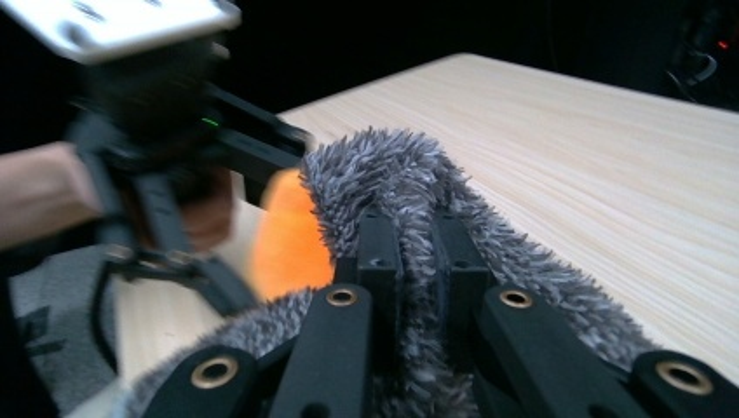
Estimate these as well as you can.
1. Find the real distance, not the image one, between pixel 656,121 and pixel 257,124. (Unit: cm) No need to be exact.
~43 centimeters
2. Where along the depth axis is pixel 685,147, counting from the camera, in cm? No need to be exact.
Approximately 36 centimeters.
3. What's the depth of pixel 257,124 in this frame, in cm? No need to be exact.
Looks like 19 centimeters.
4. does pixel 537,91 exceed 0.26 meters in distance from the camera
yes
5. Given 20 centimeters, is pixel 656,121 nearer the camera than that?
no
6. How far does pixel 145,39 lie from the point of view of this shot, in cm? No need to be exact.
Somewhere near 15 centimeters.
